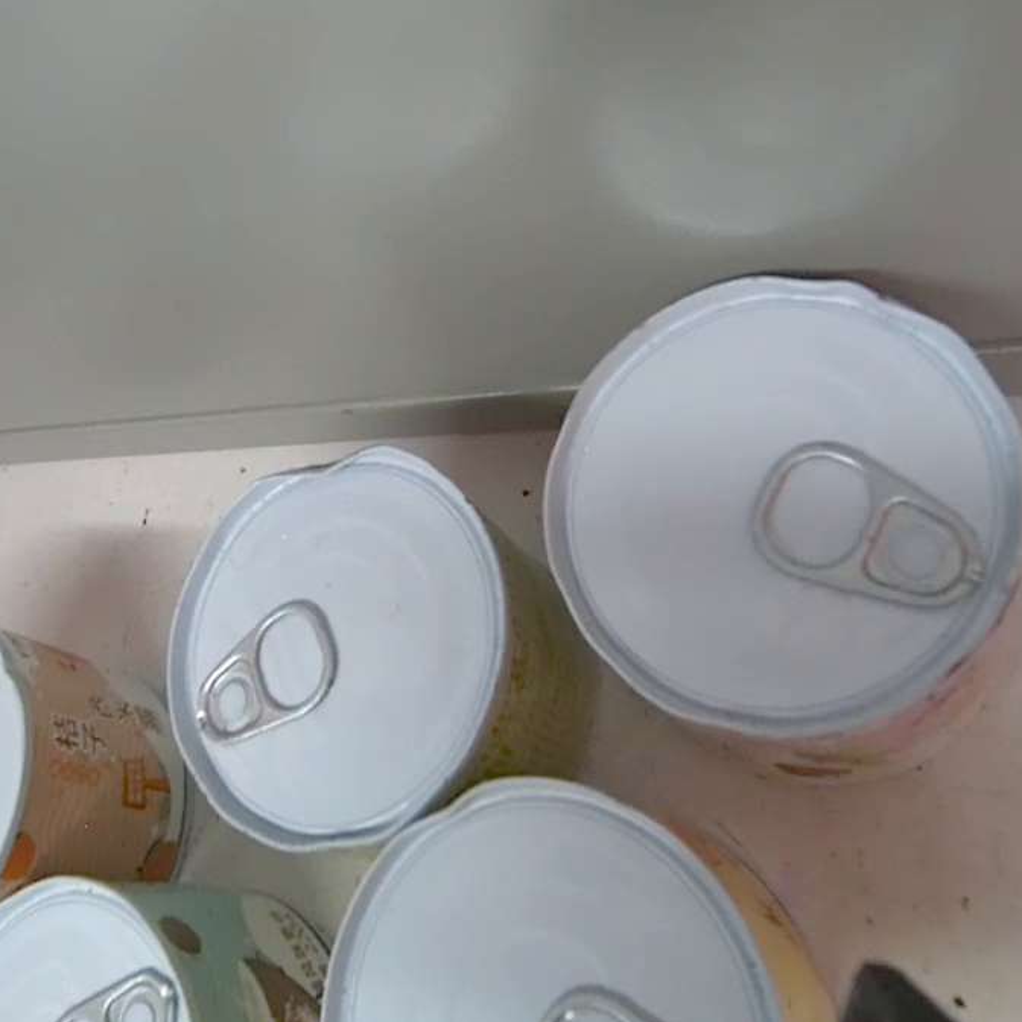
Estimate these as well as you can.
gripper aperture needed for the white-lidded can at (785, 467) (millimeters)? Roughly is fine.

75 mm.

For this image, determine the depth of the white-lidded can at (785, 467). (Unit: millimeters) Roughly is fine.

169 mm.

